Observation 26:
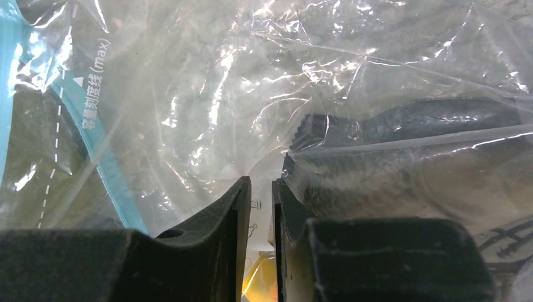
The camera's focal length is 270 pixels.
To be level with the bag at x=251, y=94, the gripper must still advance 4.8 cm.
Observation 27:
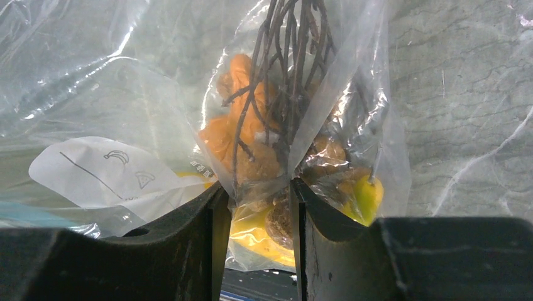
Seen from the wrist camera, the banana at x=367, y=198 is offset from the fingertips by 5.9 cm to the right.
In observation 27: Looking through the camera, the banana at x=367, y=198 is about 14.9 cm away.
